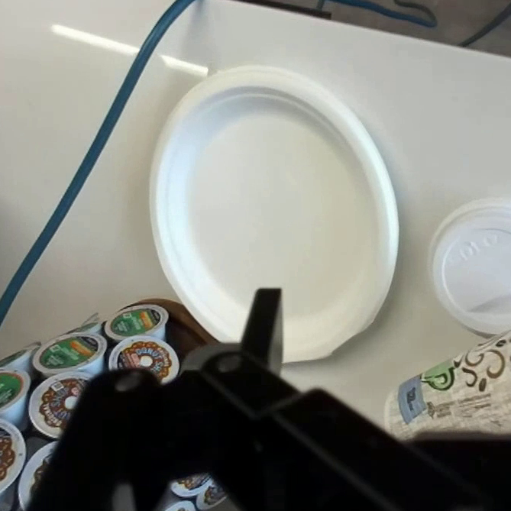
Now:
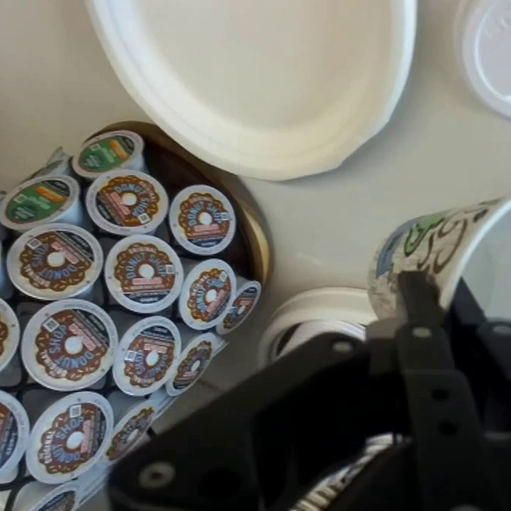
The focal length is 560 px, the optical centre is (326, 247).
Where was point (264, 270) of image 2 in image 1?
hidden
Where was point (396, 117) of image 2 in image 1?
[381, 319]
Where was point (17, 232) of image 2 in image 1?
[45, 375]
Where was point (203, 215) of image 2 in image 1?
hidden
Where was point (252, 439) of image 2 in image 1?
on the gripper
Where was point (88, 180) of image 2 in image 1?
[115, 341]
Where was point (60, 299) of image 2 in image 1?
hidden
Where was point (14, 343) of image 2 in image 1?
[16, 471]
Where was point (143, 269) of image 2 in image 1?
hidden
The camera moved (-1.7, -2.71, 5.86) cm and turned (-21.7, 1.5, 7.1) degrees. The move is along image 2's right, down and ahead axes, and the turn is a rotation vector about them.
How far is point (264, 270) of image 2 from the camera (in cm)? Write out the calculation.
In image 1: hidden, so can't triangulate
Estimated depth ≈ 46.2 cm
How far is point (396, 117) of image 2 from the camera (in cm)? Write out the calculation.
In image 1: (381, 319)
Lens distortion: small
Without the rotation = (381, 319) rotated by (21.7, -1.5, -7.1) degrees = (363, 97)
Parallax in x = 363 - 396 = -33 px
Pixels from centre = 363 - 326 = 37 px
Depth = (focal length × move right - pixels from centre × move ahead) / parallax = (560 × (-1.7) - 37 × 5.86) / (-33) = (-952 - 216.82) / (-33) = -1168.82 / (-33) = 35.4 cm
